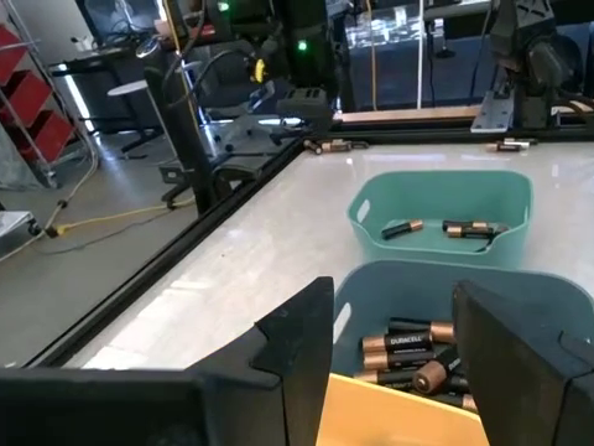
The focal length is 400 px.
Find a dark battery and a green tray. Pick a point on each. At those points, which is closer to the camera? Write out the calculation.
Dark battery: at (405, 341), depth: about 28.1 cm
Green tray: at (434, 196), depth: about 41.0 cm
Depths: 28.1 < 41.0
Answer: dark battery
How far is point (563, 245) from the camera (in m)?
0.364
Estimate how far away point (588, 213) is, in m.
0.398
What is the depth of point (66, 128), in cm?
367.6
